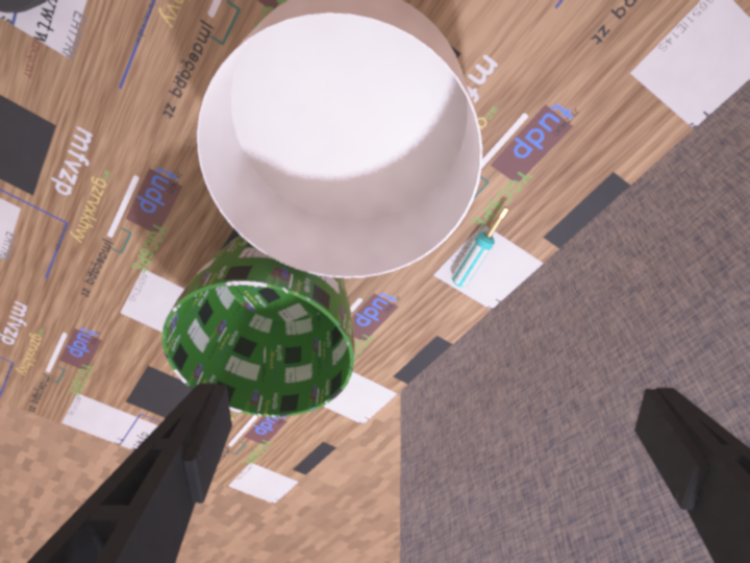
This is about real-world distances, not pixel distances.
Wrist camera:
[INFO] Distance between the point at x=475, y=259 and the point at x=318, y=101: 21.3 cm
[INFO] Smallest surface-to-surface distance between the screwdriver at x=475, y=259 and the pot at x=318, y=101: 6.3 cm
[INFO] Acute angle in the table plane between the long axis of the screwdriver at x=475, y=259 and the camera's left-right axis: 68 deg
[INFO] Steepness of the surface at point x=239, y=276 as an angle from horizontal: 90 deg
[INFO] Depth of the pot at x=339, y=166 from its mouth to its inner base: 8.8 cm
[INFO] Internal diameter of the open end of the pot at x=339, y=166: 20.6 cm
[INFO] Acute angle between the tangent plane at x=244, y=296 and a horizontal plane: 0 deg
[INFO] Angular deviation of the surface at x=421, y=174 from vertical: 90 deg
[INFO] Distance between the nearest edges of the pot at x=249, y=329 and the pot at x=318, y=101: 0.6 cm
